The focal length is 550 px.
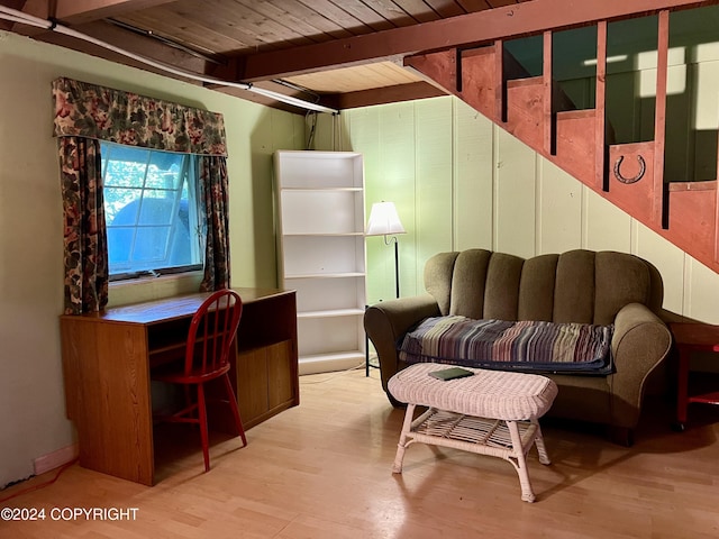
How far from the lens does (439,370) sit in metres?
2.79

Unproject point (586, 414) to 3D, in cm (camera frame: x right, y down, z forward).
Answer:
(119, 76, 290)

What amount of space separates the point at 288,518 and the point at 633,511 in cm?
141

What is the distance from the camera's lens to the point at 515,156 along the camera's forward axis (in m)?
3.98

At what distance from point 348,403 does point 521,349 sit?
1.22 m

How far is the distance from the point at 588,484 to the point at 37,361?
2.66 m

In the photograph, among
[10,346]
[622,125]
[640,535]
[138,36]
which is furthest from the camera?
[622,125]

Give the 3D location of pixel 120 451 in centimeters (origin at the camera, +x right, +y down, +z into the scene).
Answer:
(-115, 88, 268)

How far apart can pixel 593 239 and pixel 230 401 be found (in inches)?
101

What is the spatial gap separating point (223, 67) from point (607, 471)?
322 centimetres

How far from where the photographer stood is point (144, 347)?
253cm

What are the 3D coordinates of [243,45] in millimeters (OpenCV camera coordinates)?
(-697, -1343, 3326)

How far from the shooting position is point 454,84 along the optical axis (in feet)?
9.49

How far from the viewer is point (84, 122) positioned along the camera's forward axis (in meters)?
2.82

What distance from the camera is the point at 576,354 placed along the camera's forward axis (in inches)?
115

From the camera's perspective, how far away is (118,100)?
301 centimetres

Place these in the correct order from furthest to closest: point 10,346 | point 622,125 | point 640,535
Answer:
point 622,125
point 10,346
point 640,535

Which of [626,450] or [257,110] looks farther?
[257,110]

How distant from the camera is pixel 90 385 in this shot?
2.74 metres

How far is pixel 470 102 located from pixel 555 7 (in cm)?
57

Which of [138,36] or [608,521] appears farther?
[138,36]

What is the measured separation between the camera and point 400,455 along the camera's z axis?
104 inches

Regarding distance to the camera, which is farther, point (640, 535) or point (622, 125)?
point (622, 125)
